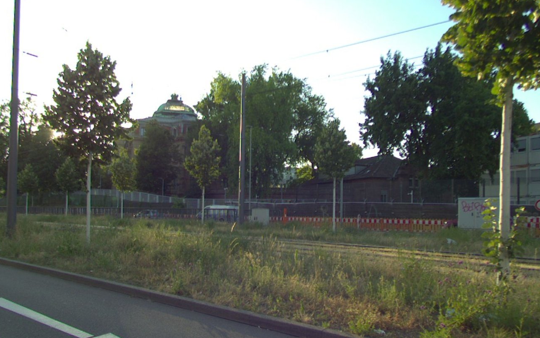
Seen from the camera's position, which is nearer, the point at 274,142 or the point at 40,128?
the point at 274,142

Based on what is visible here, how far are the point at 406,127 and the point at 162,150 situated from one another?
46624 millimetres

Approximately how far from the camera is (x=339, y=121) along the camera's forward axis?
919 inches

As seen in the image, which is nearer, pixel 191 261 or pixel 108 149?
pixel 191 261

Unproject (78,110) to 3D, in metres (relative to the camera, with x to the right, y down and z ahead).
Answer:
(-5.56, -1.66, 11.78)

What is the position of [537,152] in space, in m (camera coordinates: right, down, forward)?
(24.00, -1.32, 40.85)

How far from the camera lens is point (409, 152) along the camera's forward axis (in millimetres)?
38272

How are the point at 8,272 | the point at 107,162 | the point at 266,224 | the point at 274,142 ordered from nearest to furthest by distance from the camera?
the point at 8,272, the point at 107,162, the point at 266,224, the point at 274,142

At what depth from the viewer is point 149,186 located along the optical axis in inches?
2851

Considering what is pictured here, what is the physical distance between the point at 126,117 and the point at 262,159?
145 ft

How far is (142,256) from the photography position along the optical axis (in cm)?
995

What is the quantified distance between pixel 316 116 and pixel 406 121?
1609 inches

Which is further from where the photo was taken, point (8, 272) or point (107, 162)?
point (107, 162)

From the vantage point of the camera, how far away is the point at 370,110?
38662 millimetres

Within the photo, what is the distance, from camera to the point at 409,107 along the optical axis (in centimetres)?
3983

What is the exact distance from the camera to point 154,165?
72.0 metres

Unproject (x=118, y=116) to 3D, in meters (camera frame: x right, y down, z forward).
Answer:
(-4.59, -1.53, 12.40)

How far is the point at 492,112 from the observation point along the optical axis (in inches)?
1387

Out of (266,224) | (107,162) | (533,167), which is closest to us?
(107,162)

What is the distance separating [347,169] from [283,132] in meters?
39.3

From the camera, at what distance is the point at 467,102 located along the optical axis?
36.4 metres

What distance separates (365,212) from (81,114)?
3006 centimetres

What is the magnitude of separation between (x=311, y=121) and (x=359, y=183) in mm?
17432
